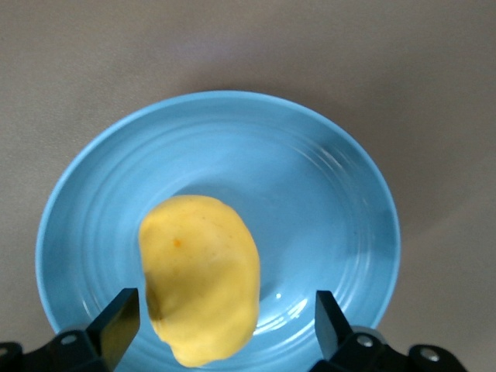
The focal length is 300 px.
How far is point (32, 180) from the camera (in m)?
0.17
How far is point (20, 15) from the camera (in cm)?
14.4
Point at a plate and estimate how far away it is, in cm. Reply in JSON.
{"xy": [308, 193], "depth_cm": 17.2}
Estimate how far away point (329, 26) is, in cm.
15.9
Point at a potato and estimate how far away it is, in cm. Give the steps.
Location: (200, 260)
Opposite edges: (146, 286), (258, 272)
Apparent span = √((258 - 146)² + (286 - 272)²) = 113 px
True span ≈ 5.4 cm
Distance = focal length · true span / apparent span = 300 · 5.4 / 113 = 14.3 cm
